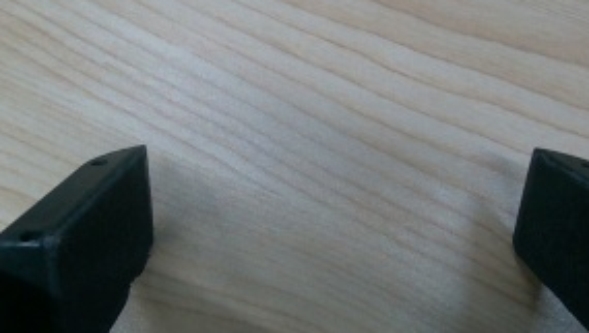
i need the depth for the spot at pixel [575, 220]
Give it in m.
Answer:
Roughly 0.075 m
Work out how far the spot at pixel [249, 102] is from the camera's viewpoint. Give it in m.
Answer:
Roughly 0.118 m
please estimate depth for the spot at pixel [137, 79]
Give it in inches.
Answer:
Roughly 4.8 in
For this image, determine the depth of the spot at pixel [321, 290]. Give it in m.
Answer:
Roughly 0.097 m
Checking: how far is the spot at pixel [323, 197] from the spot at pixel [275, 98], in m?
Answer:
Roughly 0.030 m
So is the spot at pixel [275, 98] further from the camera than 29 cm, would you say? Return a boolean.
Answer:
False
